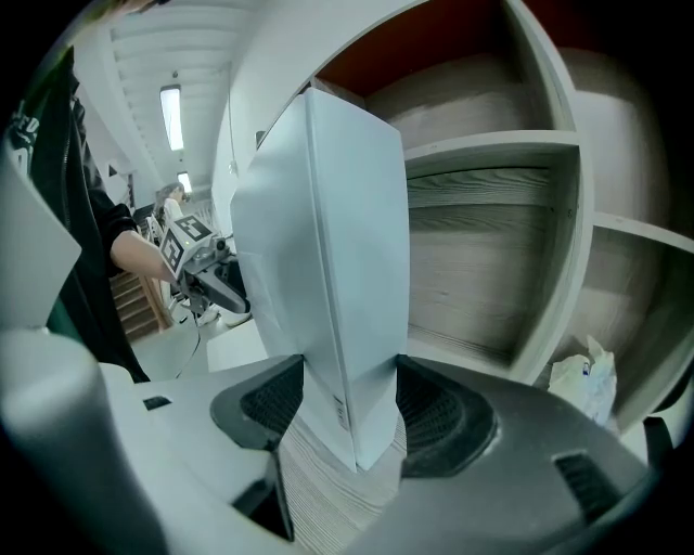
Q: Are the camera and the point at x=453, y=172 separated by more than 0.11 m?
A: Yes
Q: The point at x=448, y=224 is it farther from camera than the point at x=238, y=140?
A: No
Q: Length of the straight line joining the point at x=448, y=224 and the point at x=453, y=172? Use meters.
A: 0.090 m
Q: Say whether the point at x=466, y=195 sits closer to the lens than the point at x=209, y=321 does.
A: Yes
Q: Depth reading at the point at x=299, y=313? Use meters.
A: 0.087 m
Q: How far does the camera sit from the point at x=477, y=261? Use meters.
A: 0.245 m
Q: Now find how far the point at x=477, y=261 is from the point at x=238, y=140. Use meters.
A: 1.592 m
